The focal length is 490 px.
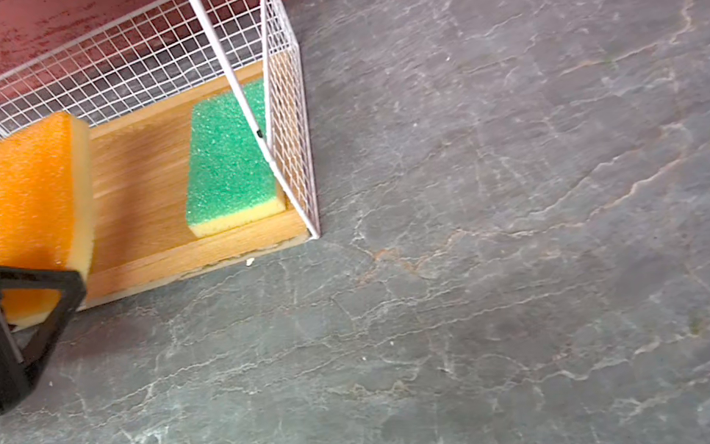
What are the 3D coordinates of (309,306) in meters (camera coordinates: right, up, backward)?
(-0.031, -0.052, -0.314)

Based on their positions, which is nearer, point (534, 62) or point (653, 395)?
point (653, 395)

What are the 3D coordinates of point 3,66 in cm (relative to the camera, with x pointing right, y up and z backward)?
(-42.3, 17.3, -57.4)

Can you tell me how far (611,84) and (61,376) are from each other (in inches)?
16.57

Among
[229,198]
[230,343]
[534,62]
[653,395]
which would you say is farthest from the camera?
[534,62]

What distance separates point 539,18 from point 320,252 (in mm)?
229

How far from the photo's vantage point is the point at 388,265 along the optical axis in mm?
316

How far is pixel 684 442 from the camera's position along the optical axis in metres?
0.228

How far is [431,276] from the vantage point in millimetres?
304

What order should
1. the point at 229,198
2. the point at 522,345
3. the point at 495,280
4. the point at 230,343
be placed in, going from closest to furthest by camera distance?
the point at 522,345 → the point at 495,280 → the point at 230,343 → the point at 229,198

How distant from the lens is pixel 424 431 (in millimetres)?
256

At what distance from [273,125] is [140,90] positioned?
256mm

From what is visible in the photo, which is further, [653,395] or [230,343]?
[230,343]

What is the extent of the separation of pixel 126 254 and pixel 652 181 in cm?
34.9

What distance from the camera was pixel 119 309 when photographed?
1.156 feet

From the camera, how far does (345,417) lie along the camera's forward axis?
269 millimetres

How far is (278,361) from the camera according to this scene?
0.298 m

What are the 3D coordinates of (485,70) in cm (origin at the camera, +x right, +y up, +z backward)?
(9.1, 10.0, -38.2)

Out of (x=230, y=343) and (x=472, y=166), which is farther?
(x=472, y=166)

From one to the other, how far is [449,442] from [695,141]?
8.42 inches

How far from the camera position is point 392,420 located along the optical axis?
0.263m

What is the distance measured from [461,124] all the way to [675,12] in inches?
5.89

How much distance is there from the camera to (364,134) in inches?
15.01
